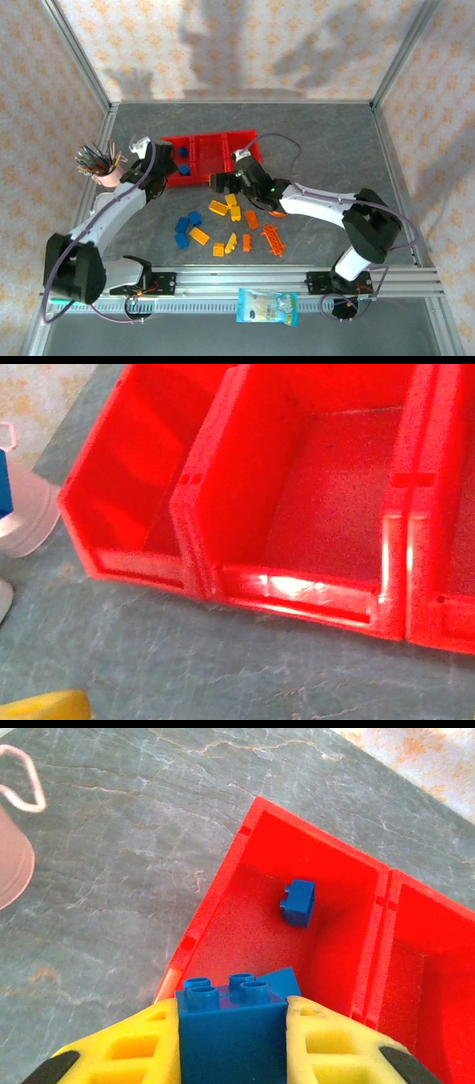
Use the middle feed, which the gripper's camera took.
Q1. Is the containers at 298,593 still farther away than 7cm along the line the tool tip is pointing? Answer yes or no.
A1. yes

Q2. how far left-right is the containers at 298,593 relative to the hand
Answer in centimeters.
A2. right: 0.8cm

